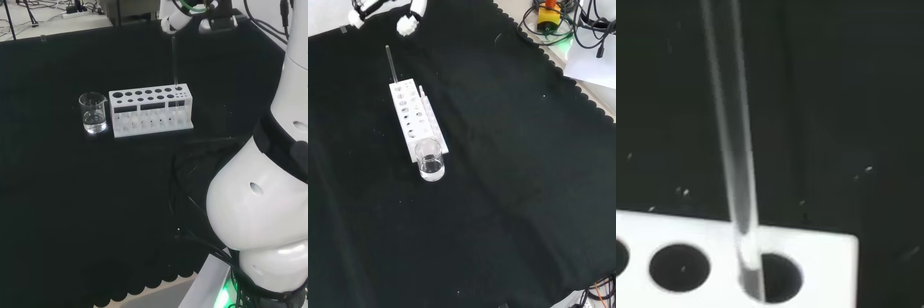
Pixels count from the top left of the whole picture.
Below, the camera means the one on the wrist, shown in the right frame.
Input: What's the depth to pixel column 822, row 71, in centimetres?
Output: About 48.8 centimetres
Input: depth of the rod near column 726, row 91
I need it in centimetres.
Output: About 22.9 centimetres
Input: What distance separates pixel column 702, row 140 from the camera, in centimetres?
Output: About 45.3 centimetres
Input: In this image, which is closer: pixel column 786, row 78 or pixel column 734, row 280?
Output: Pixel column 734, row 280
Input: Depth of pixel column 759, row 12 from the viewer, in centimetres?
Output: About 51.6 centimetres
Input: How far from the camera would you say pixel column 822, row 140 is, in centimetres?
Output: About 45.6 centimetres
Input: What's the depth of pixel column 875, row 120 in this frame, in centimetres?
Output: About 46.6 centimetres
